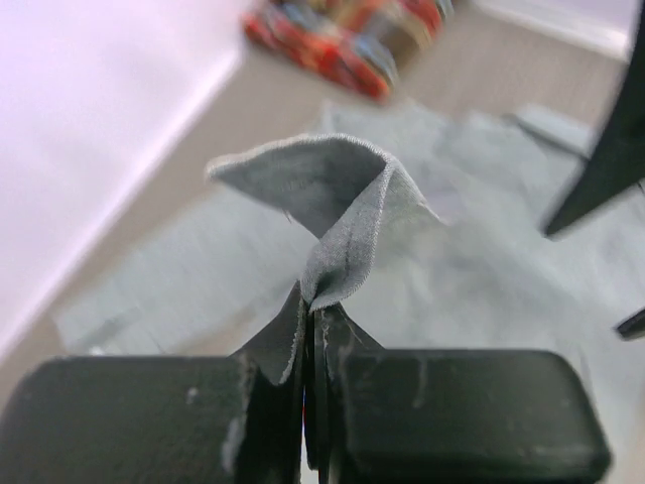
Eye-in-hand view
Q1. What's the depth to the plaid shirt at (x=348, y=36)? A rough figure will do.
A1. 48 cm

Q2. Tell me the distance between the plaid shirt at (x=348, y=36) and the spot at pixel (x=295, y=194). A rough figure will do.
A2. 44 cm

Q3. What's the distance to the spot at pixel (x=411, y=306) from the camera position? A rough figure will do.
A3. 40 cm

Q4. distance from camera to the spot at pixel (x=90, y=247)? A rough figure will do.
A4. 47 cm

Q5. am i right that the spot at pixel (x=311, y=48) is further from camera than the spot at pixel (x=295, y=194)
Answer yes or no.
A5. yes

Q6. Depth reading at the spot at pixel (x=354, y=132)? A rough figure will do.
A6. 48 cm

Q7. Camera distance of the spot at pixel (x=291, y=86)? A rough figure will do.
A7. 52 cm

